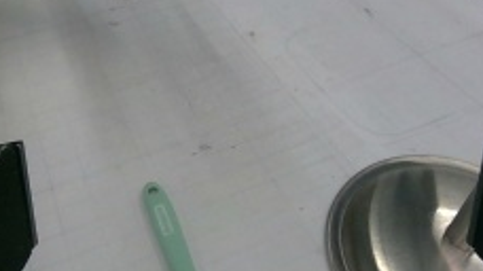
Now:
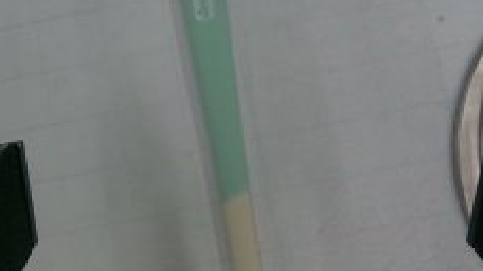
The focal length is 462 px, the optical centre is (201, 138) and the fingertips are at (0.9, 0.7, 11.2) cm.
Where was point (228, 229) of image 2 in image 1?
out of view
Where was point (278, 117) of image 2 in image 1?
out of view
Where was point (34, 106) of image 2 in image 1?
out of view
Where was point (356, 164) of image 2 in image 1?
out of view
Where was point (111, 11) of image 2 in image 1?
[114, 243]
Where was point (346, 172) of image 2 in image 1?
out of view
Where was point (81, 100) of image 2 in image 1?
out of view
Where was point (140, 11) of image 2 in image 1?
[131, 239]
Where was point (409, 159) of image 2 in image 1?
out of view
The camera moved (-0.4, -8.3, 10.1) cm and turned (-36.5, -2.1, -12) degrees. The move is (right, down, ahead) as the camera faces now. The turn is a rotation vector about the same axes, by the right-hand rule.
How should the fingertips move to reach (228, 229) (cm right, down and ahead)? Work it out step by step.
Same point in image 1: out of view, so can't triangulate
Depth by eye ≈ 16.3 cm
Right of the camera = (x - centre x) * depth / focal length = (228 - 201) * 16.3 / 462 = 1.0 cm
Down from the camera = (y - centre y) * depth / focal length = (229 - 138) * 16.3 / 462 = 3.2 cm
Offset = (right, down, depth) - fingertips = (1.0, 3.2, 16.3) - (0.9, 0.7, 11.2) = (0.1, 2.5, 5.1) cm
Would the fingertips close on that exact spot? no
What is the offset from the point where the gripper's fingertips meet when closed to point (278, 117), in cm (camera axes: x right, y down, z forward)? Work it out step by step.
Same point in image 1: out of view, so can't triangulate
Depth by eye ≈ 16.7 cm
Right of the camera = (x - centre x) * depth / focal length = (278 - 201) * 16.7 / 462 = 2.8 cm
Down from the camera = (y - centre y) * depth / focal length = (117 - 138) * 16.7 / 462 = -0.8 cm
Offset = (right, down, depth) - fingertips = (2.8, -0.8, 16.7) - (0.9, 0.7, 11.2) = (1.9, -1.5, 5.5) cm
Would the fingertips close on that exact spot? no
